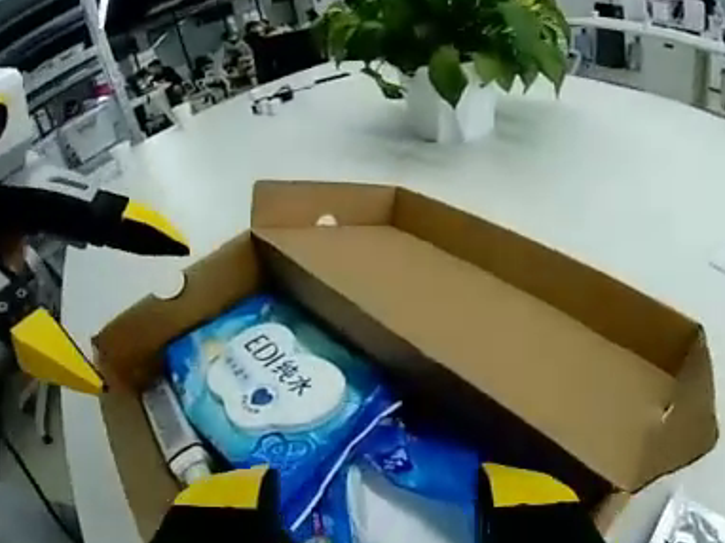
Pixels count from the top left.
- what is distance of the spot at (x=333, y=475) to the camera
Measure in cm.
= 17.9
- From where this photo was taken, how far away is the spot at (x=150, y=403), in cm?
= 25.8
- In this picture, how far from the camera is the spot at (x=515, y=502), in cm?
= 7.2
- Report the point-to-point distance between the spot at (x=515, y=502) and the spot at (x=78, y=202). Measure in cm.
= 24.6
